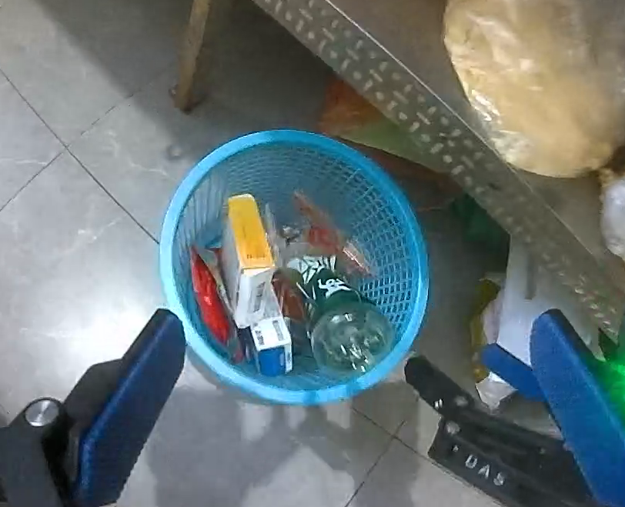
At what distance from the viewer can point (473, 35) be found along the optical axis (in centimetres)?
30.4

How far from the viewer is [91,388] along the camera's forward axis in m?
0.087

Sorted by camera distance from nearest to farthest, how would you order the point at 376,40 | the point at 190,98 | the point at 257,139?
the point at 376,40
the point at 257,139
the point at 190,98

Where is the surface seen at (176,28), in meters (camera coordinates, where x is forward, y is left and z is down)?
(0.648, 0.216, -0.338)

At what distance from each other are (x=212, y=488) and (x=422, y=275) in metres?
0.369

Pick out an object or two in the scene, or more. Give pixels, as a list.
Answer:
- clear bottle [345, 322]

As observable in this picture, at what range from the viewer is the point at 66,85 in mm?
575

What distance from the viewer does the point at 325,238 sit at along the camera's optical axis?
20.28 inches

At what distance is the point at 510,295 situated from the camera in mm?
593

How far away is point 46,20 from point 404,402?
779 mm

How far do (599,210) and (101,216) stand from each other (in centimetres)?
55.4

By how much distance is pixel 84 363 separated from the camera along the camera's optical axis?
0.516 m

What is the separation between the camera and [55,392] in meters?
0.497

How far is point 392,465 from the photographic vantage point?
24.15 inches

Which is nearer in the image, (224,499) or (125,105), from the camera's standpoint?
(224,499)

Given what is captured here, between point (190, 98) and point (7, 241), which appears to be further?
point (190, 98)

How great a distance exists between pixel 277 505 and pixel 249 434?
0.347 ft

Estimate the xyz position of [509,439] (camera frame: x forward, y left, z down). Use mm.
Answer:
(247, -112, 113)
